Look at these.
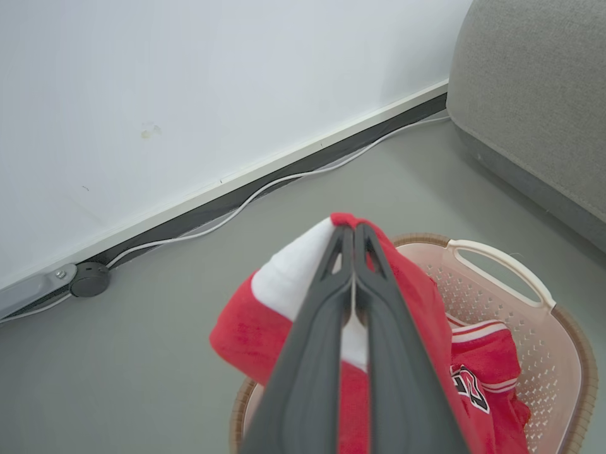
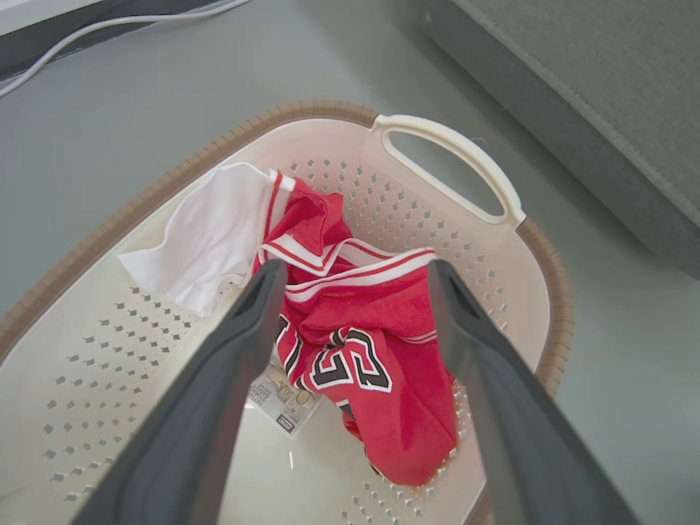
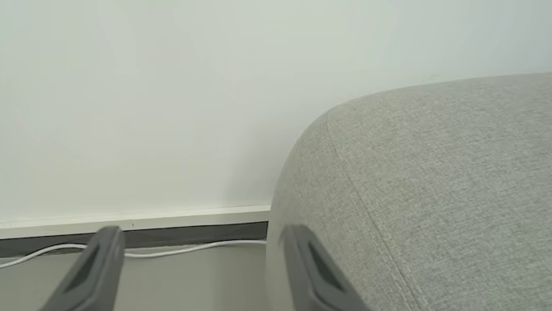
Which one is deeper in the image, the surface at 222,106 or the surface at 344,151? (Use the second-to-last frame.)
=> surface at 222,106
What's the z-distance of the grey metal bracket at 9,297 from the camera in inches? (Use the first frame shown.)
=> 19
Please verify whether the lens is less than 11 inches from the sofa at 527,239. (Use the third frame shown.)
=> yes
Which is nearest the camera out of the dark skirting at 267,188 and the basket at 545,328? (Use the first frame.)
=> basket
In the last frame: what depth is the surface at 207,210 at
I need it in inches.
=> 24
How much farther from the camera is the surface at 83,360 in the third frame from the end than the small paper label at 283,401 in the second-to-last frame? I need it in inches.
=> 7
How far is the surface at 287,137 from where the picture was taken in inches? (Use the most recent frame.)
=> 22
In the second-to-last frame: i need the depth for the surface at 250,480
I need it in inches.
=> 10
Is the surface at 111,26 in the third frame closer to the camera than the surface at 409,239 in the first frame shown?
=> no
